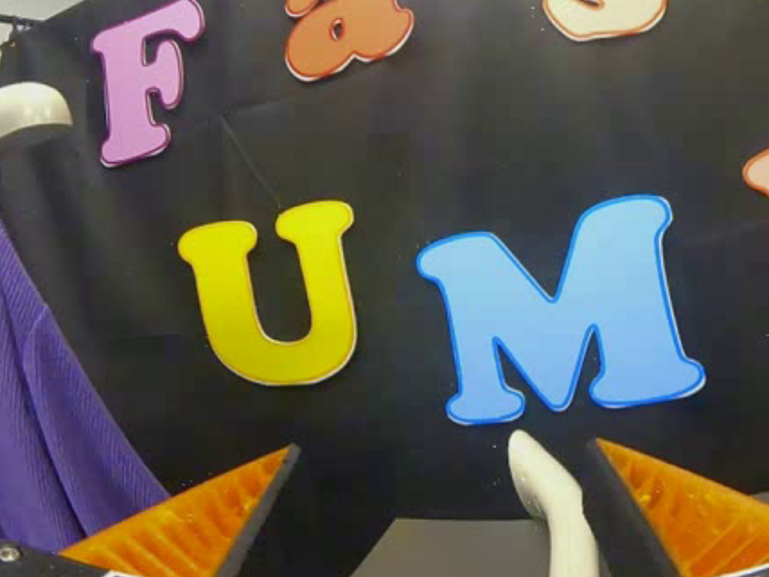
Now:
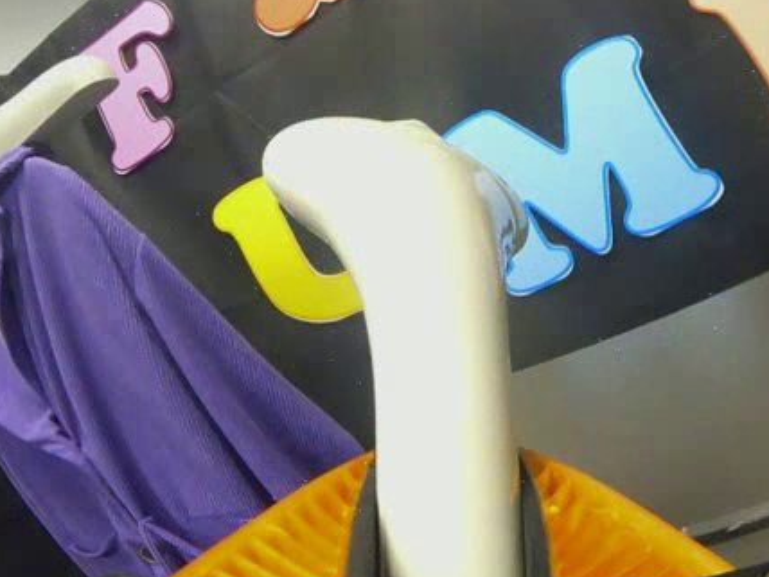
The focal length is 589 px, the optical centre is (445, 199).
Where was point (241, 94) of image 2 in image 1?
[246, 128]
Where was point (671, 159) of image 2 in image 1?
[661, 338]
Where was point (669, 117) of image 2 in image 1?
[674, 293]
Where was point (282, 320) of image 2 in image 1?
[217, 367]
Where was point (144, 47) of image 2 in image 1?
[167, 45]
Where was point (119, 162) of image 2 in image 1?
[108, 154]
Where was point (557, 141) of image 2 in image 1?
[550, 286]
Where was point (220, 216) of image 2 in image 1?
[185, 244]
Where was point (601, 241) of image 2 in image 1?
[559, 399]
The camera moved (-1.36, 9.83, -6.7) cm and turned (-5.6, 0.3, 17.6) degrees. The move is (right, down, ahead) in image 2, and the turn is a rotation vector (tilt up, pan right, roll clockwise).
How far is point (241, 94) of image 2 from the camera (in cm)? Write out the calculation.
In image 1: (246, 128)
Lens distortion: too large to triangulate
Depth ≈ 98.2 cm
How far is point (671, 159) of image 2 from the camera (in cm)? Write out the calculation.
In image 1: (661, 338)
Lens distortion: too large to triangulate
Depth ≈ 78.7 cm
